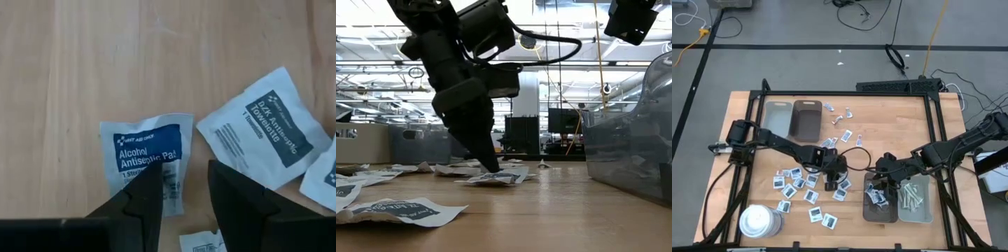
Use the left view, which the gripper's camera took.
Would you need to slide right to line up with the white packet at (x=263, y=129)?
Yep.

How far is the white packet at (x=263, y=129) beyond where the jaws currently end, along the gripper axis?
0.3 inches.

